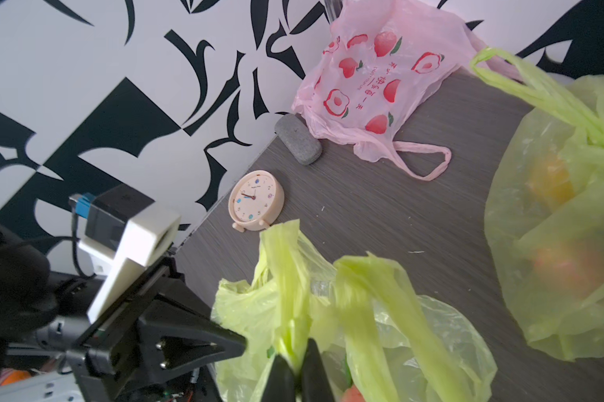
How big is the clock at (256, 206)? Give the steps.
Actual size ≈ 13.1 cm
Edge pixels: (253, 171), (258, 230)
Apparent size = √((258 - 253)² + (230 - 171)²) = 59 px
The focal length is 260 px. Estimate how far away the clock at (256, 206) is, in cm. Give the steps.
Depth = focal length × actual size / apparent size = 260 × 13.1 / 59 = 57.7 cm
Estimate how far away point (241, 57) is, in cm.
59.7
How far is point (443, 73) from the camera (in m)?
0.508
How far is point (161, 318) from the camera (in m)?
0.196
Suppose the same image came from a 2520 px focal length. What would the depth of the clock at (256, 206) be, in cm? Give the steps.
Depth = focal length × actual size / apparent size = 2520 × 13.1 / 59 = 559.5 cm
